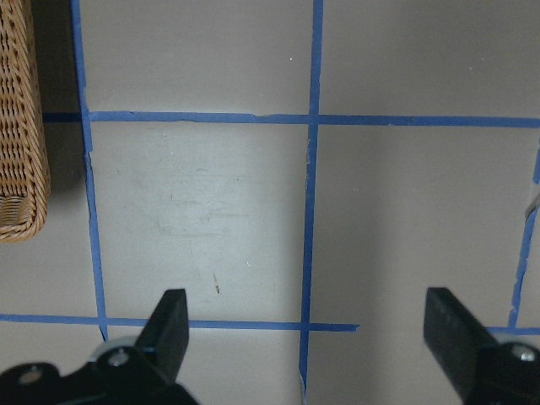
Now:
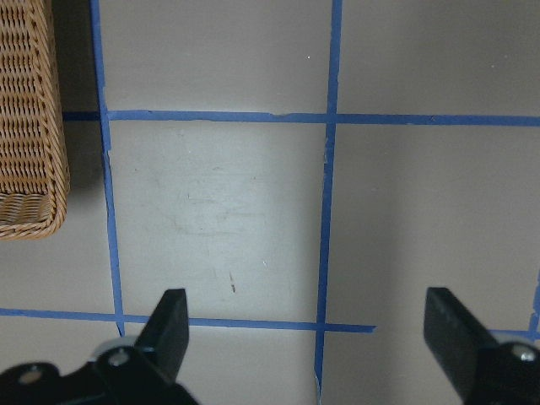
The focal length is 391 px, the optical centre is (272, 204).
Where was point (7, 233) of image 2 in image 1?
out of view
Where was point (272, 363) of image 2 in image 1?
[257, 363]
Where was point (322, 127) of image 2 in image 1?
[305, 128]
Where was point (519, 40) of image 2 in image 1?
[495, 42]
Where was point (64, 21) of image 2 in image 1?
[44, 21]
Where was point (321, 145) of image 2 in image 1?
[303, 146]
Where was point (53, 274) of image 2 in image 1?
[34, 277]
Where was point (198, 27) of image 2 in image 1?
[180, 28]
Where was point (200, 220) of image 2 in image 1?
[183, 221]
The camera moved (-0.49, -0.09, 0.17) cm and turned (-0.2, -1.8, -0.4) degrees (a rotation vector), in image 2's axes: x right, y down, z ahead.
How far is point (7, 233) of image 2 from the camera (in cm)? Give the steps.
Match in image 1: out of view, so can't triangulate
Depth by eye ≈ 38.5 cm
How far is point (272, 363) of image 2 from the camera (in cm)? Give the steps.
Match in image 1: (257, 363)
Lens distortion: small
With the camera's turn undone = (257, 363) rotated by (0.2, 1.8, 0.4) degrees = (268, 361)
Parallax in x = 268 - 272 = -4 px, too small to triangulate
Depth by eye ≈ 47.1 cm
